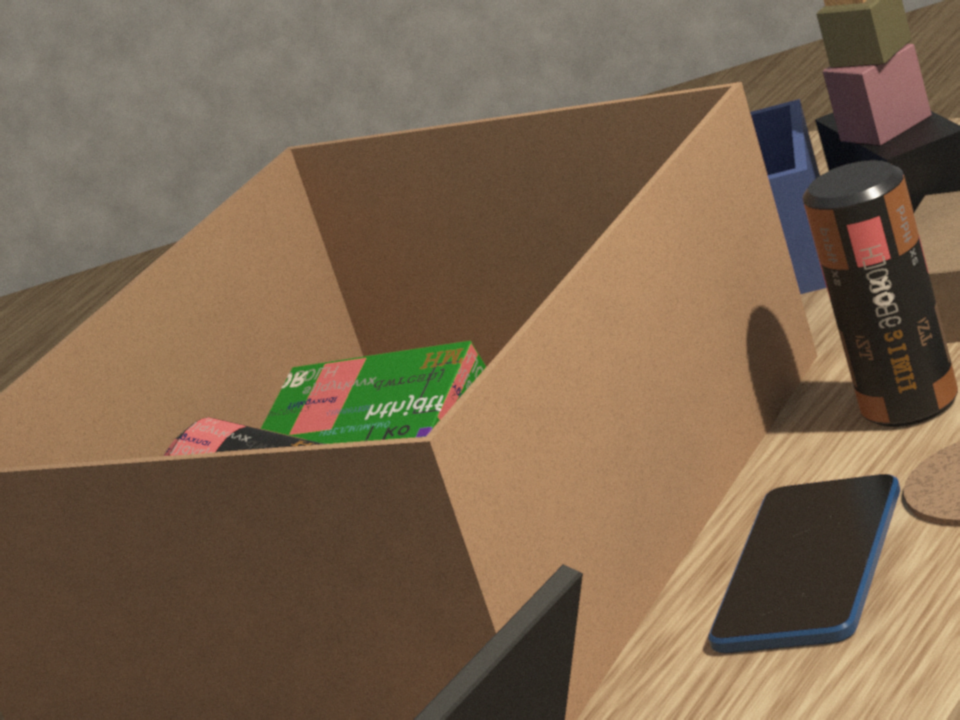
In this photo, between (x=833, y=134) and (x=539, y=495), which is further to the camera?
(x=833, y=134)

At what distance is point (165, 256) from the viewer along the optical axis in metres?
1.438

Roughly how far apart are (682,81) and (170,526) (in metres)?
3.177

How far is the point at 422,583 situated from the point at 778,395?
350 mm

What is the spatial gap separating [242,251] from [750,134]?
30.6 cm

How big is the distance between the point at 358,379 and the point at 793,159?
1.275 feet

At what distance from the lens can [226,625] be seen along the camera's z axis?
47.27 inches

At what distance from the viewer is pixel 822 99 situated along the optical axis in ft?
13.092

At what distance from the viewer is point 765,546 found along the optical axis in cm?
126.9

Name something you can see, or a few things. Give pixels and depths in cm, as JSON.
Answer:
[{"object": "can", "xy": [881, 293], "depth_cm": 132.6}, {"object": "cube", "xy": [863, 32], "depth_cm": 152.0}]

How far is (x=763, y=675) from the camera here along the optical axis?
46.32 inches

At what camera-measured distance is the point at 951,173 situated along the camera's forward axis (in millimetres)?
1530

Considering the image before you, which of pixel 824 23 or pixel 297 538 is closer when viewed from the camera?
pixel 297 538

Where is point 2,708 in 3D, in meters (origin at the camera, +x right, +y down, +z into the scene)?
(-0.240, 0.175, 1.295)

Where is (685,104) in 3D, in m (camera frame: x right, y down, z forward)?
(0.114, -0.141, 1.427)

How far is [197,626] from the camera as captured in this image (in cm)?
120.9

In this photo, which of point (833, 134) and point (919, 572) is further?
point (833, 134)

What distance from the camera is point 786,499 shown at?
1.308 m
